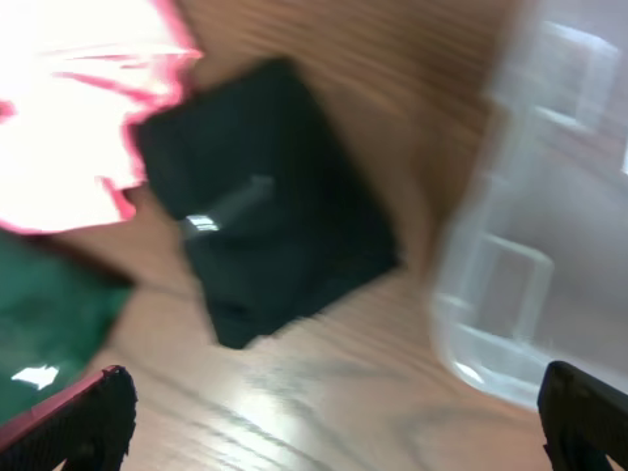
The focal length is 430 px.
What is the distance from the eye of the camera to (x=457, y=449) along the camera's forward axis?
0.977 feet

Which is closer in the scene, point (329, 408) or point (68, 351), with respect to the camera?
point (68, 351)

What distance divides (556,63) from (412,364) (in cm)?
25.5

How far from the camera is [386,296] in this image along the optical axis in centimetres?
31.0

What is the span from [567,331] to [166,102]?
0.331 m

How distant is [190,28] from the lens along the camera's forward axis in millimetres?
339

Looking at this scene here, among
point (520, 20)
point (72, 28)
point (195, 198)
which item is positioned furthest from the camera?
point (520, 20)

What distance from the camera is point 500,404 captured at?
0.299 m

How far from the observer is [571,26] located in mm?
323

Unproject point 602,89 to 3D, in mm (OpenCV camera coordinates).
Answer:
(221, -112, 316)

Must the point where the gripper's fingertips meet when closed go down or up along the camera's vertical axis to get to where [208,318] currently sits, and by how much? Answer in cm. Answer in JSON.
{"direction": "down", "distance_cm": 2.2}

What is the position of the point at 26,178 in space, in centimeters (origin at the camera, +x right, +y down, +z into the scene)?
(-20.1, -4.0, 30.2)

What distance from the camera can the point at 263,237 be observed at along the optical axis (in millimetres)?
273

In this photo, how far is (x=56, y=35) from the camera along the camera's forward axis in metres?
0.295

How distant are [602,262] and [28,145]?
1.387 ft

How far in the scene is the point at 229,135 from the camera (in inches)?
11.10

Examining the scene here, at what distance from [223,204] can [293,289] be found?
7.1cm

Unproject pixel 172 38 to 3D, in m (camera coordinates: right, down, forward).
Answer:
(-0.104, -0.144, 0.313)

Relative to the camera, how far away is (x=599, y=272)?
30.4cm

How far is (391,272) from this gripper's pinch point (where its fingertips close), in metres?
0.197

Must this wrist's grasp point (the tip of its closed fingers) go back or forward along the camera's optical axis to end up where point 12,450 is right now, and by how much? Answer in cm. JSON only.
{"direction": "back", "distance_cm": 3.2}

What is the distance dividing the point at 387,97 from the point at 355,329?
177mm

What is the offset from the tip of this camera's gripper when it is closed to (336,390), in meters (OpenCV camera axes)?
(0.015, 0.078, 0.211)

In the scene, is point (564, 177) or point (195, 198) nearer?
point (195, 198)

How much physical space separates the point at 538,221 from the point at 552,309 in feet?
0.213

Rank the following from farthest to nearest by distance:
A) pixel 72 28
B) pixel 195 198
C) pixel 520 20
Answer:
pixel 520 20
pixel 72 28
pixel 195 198
